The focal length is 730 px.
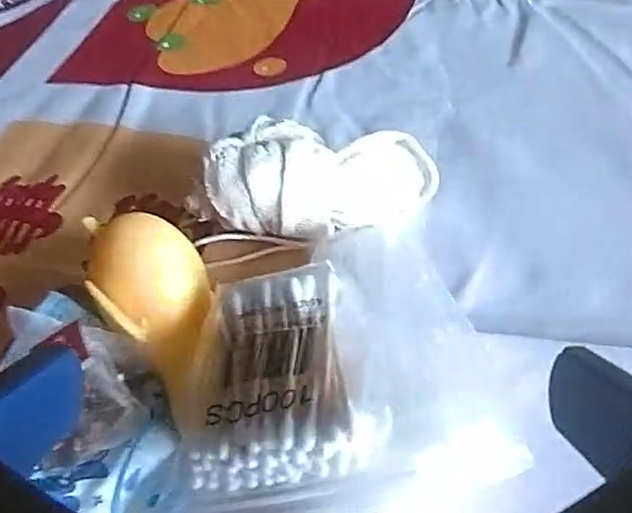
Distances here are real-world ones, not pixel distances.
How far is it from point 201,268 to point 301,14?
10.05 inches

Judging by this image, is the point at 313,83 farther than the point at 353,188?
Yes

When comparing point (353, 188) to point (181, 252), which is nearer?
point (181, 252)

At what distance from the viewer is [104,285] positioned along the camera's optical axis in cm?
25.5

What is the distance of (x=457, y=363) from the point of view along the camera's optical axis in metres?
0.224

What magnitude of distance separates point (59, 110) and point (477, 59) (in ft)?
0.809

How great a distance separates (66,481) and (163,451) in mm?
35

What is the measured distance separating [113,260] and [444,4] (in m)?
0.299

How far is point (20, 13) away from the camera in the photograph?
0.509 meters

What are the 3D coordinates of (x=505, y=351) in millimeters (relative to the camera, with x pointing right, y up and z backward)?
(69, -35, -262)

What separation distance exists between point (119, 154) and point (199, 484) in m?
0.216

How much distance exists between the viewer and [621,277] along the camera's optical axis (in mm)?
289

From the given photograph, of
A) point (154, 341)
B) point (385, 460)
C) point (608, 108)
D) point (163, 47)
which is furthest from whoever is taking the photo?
point (163, 47)

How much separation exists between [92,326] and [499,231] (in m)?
0.174

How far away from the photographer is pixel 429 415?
200mm

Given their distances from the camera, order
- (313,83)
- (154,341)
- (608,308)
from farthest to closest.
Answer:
(313,83), (608,308), (154,341)

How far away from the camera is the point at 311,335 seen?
219mm

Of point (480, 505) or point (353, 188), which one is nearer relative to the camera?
point (480, 505)

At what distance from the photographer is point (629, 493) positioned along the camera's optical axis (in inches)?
2.75

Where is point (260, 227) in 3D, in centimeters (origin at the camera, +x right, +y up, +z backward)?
(-2.3, 1.2, -30.3)

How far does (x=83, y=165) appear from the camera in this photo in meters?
0.370

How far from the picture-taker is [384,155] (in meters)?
0.301

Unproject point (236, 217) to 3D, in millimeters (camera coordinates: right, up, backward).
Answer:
(-32, 16, -297)
